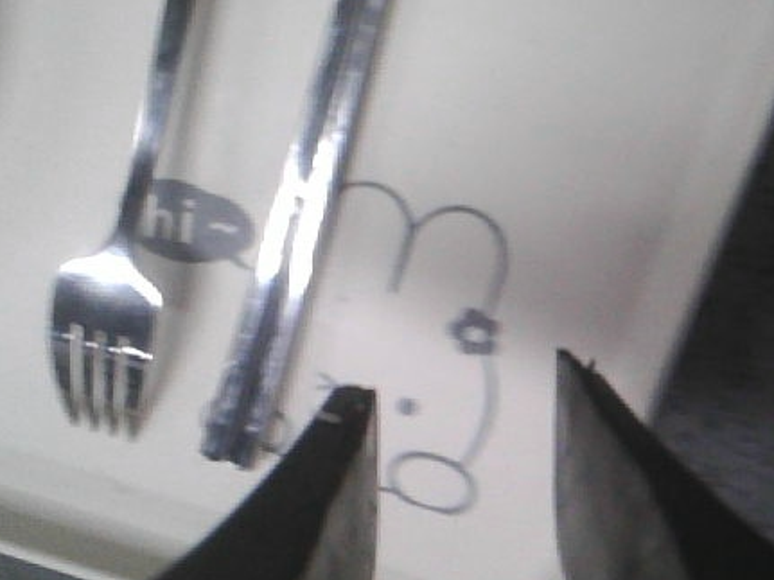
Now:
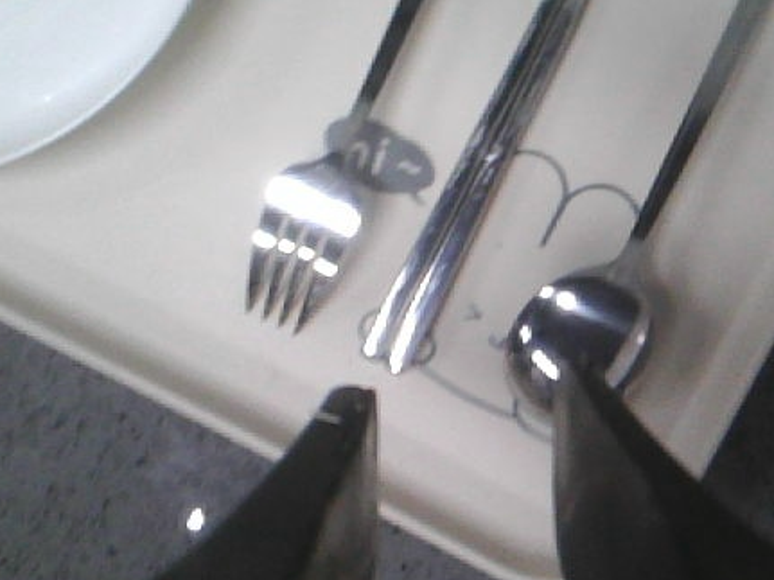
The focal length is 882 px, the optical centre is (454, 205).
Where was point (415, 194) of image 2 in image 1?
[236, 258]
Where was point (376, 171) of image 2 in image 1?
[187, 239]
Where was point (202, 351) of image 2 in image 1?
[29, 476]
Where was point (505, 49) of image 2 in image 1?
[305, 64]
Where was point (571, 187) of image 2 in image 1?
[416, 215]
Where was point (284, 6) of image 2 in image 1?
[30, 57]
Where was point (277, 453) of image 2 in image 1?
out of view
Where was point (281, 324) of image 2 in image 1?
[112, 431]
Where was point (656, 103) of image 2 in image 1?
[499, 99]
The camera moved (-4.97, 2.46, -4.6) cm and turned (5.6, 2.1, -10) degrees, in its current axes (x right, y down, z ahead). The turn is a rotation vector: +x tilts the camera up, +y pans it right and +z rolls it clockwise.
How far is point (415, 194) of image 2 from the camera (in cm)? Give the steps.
Match in image 1: (236, 258)
Lens distortion: small
Without the rotation = (236, 258) rotated by (-5.6, -2.1, 10) degrees = (186, 303)
Disparity in x = 186 - 415 = -229 px
Pixels from centre = 186 - 454 = -268 px
Depth = (focal length * move right - pixels from centre * move ahead) / disparity = (882 * (-4.97) - (-268) * (-4.6)) / (-229) = (-4383.54 - 1232.8) / (-229) = -5616.34 / (-229) = 24.5 cm
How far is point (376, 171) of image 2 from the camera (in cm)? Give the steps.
Match in image 1: (187, 239)
Lens distortion: small
Without the rotation = (187, 239) rotated by (-5.6, -2.1, 10) degrees = (140, 276)
Disparity in x = 140 - 376 = -236 px
Pixels from centre = 140 - 454 = -314 px
Depth = (focal length * move right - pixels from centre * move ahead) / disparity = (882 * (-4.97) - (-314) * (-4.6)) / (-236) = (-4383.54 - 1444.4) / (-236) = -5827.94 / (-236) = 24.7 cm
